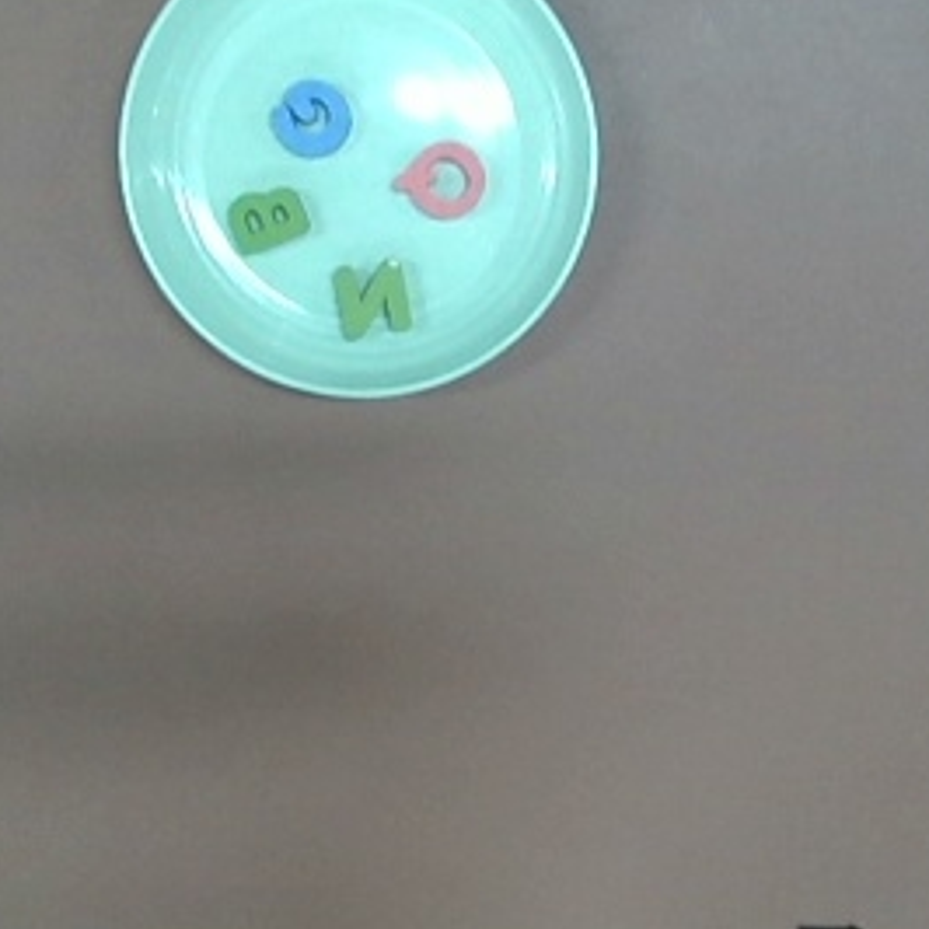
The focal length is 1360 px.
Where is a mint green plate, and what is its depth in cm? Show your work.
Location: (357, 110)
Opposite edges: (123, 153), (595, 153)
Span in the image = 595 − 123 = 472 px
True span ≈ 19.5 cm
Depth = focal length × true span / span in the image = 1360 × 19.5 / 472 = 56.2 cm
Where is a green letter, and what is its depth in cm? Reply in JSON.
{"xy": [375, 298], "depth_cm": 58.4}
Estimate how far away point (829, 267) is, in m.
0.59
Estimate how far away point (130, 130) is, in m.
0.56
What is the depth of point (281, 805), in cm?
63.6
